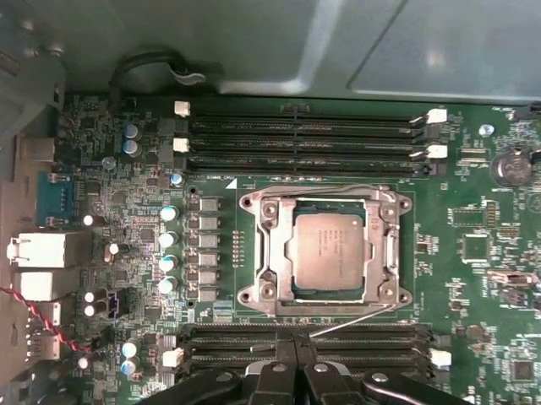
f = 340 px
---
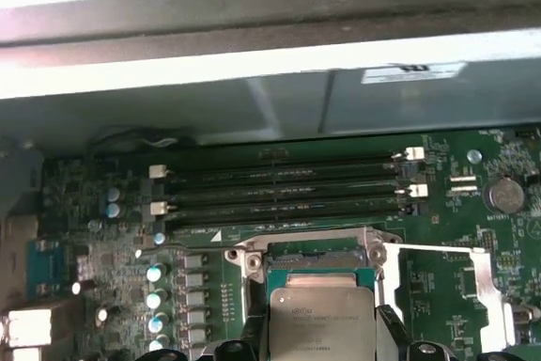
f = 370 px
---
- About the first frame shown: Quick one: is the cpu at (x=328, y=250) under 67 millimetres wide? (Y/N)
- Y
